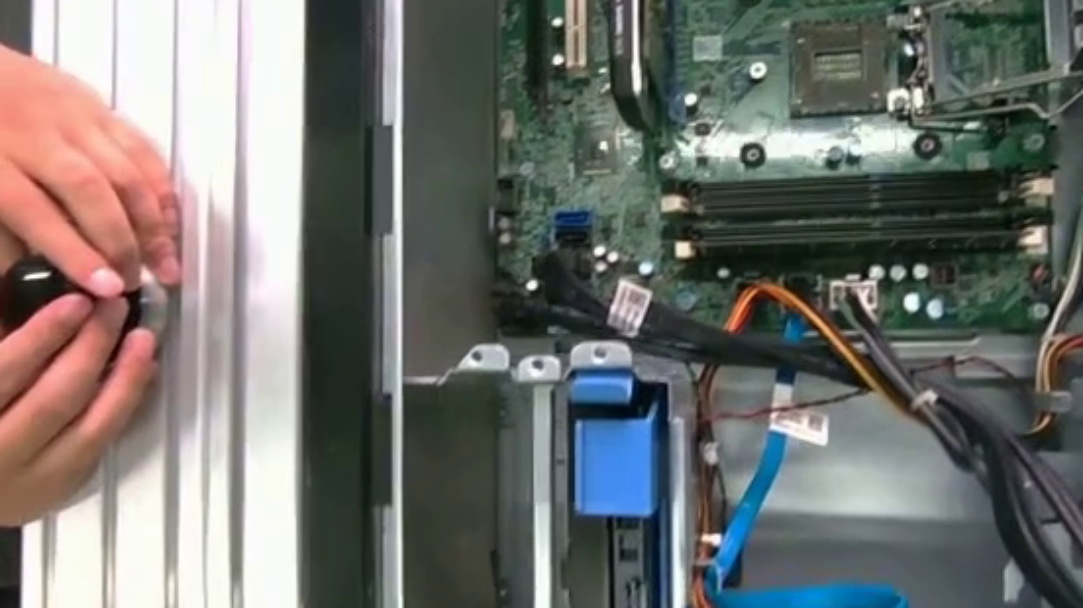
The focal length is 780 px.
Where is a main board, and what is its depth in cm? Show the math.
Position in the image: (787, 79)
Edges: (501, 103), (1060, 103)
Size in the image = 1060 - 501 = 559 px
Physical size ≈ 24.8 cm
Depth = focal length * physical size / size in the image = 780 * 24.8 / 559 = 34.6 cm
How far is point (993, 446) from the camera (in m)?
0.266
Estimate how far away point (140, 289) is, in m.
0.420
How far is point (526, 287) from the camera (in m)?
0.359
